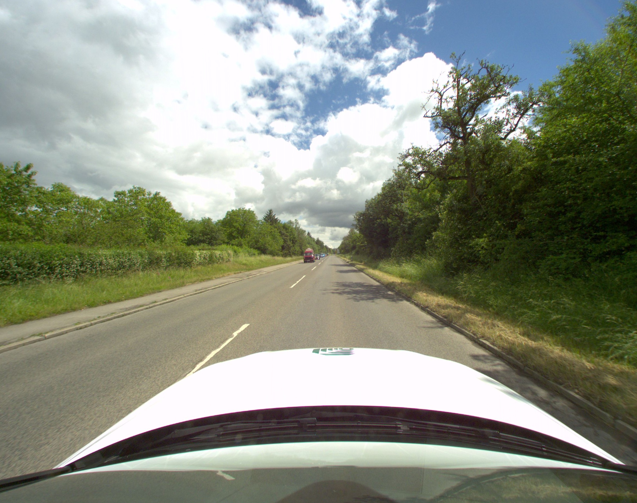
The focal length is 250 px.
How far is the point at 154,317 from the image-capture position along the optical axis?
23.4ft

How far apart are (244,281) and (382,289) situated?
9.41 metres

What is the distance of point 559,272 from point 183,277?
2019cm

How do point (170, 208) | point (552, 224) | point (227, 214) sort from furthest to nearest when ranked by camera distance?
point (227, 214)
point (170, 208)
point (552, 224)

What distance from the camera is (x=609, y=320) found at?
170 inches

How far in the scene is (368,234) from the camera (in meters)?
29.6

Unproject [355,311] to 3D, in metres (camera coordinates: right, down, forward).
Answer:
(0.99, 1.55, 6.53)

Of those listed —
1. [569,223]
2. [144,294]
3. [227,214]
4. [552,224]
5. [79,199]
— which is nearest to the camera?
[569,223]

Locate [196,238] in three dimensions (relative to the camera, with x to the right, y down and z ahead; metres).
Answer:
(-22.75, -2.38, 48.74)

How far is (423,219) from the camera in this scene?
1857 cm

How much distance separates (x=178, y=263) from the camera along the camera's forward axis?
20.2 metres

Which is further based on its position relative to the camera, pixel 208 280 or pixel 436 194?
pixel 436 194

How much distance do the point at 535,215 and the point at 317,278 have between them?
417 inches

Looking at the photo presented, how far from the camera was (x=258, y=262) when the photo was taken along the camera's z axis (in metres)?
38.7

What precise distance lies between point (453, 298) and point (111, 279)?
15857mm

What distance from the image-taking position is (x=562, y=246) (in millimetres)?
7053

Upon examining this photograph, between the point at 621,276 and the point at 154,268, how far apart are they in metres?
21.4

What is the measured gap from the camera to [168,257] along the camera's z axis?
19036 mm

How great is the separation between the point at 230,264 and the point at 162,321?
943 inches

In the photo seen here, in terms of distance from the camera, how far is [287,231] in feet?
231

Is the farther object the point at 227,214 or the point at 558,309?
the point at 227,214

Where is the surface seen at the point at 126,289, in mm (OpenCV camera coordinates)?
(-8303, 1619, 11386)

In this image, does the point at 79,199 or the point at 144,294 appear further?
the point at 79,199
